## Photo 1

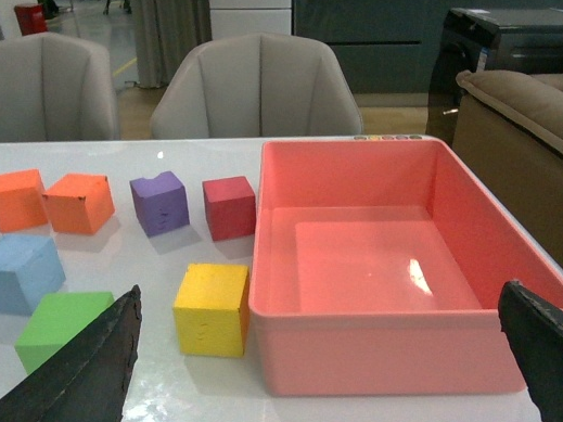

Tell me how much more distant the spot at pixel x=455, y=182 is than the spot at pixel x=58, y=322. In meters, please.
0.166

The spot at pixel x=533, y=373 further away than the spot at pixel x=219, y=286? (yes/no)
No.

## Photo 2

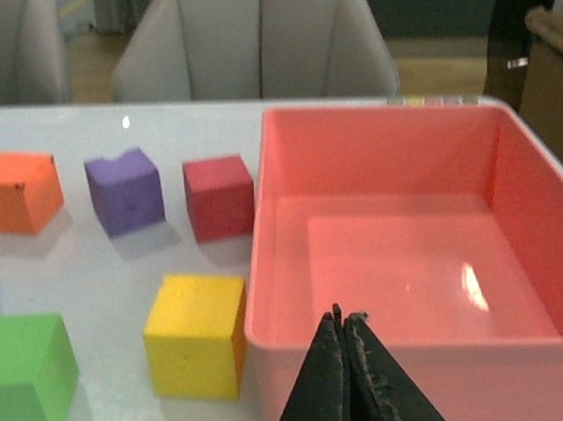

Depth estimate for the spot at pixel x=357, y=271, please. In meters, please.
0.535

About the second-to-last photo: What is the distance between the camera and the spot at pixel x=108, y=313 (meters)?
0.088

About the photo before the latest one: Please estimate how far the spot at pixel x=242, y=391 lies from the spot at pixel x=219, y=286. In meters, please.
0.094

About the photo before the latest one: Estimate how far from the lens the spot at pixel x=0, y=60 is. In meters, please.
0.984

